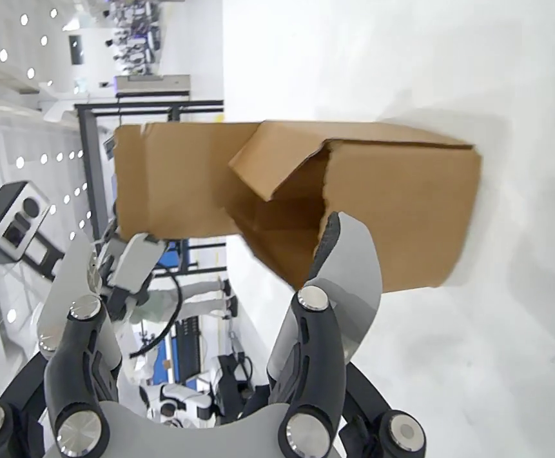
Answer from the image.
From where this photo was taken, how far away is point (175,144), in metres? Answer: 0.182
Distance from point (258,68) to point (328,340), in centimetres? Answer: 39.6
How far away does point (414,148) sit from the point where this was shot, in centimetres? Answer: 14.8
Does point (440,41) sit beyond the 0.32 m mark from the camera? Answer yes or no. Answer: No.
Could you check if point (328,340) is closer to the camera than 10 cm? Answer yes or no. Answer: Yes.
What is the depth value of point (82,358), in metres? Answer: 0.067
